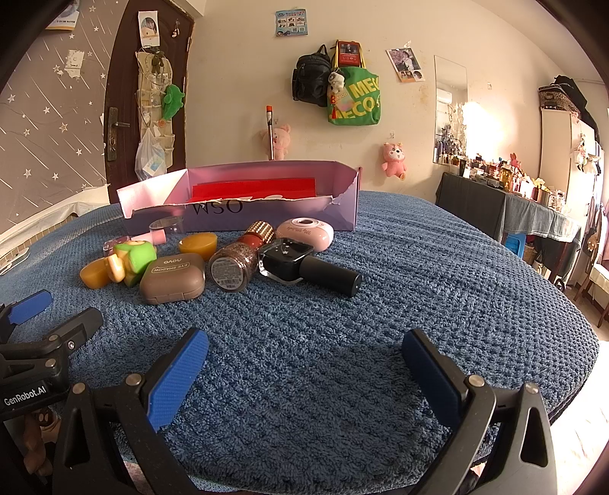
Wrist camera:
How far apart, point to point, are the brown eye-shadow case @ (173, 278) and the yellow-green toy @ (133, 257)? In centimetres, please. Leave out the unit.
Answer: 4.8
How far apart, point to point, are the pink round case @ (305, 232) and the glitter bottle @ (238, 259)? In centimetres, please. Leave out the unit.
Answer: 7.1
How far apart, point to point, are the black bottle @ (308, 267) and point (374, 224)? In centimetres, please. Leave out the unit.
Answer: 16.7
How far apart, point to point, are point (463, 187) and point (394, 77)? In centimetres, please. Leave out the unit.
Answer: 85.9
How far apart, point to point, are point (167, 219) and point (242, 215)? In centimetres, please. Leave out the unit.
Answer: 8.7
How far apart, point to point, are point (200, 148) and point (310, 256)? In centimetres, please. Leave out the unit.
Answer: 161.3
